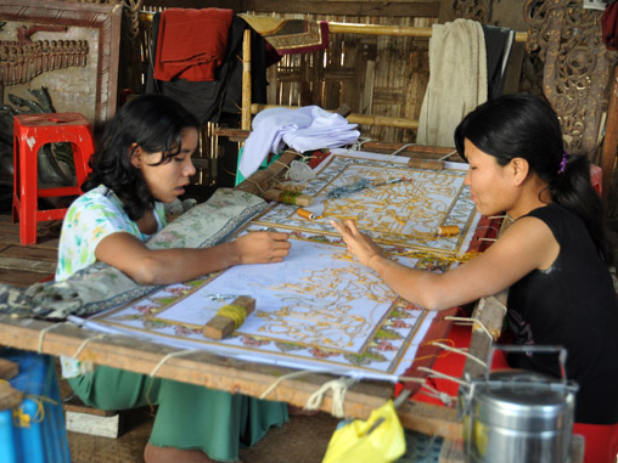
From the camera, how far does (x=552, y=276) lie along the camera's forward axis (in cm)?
208

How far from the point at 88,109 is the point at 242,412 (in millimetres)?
4062

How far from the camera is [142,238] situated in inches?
98.3

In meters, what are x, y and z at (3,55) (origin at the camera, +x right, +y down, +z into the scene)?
(-2.58, -1.49, 5.85)

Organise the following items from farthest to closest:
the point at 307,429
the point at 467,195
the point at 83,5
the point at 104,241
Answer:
the point at 83,5, the point at 467,195, the point at 307,429, the point at 104,241

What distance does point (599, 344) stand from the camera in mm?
2099

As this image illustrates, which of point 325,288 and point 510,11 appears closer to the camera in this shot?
point 325,288

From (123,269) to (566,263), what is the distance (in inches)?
52.2

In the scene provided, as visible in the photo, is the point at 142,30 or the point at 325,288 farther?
the point at 142,30

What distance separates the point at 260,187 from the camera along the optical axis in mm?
3179

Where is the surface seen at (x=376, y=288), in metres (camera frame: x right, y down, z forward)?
(0.22, 0.18, 2.19)

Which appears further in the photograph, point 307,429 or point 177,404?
point 307,429

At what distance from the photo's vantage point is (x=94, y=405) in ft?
8.05

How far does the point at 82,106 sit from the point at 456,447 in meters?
5.18

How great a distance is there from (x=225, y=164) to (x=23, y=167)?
2.88 meters

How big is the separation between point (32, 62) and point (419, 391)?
5.28 meters

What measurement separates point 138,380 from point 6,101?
14.4 ft

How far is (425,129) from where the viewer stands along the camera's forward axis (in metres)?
5.06

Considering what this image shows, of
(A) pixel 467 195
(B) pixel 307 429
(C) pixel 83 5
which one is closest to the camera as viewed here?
(B) pixel 307 429

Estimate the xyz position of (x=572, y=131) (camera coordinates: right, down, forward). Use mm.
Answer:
(1694, -641, 4393)

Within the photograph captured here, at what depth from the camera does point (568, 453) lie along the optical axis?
4.37ft

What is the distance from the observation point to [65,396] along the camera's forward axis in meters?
3.00

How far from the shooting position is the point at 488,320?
191 centimetres
